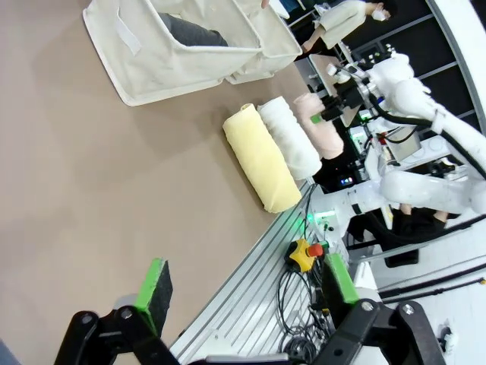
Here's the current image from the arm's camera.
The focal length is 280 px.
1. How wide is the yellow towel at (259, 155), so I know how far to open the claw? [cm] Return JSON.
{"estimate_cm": 8.0}
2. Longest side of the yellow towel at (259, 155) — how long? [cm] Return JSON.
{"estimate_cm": 20.6}
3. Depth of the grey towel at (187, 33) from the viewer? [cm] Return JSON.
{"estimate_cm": 43.3}
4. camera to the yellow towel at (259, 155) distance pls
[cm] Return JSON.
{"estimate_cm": 51.8}
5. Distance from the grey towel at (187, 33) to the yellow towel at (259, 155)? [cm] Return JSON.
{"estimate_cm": 26.3}
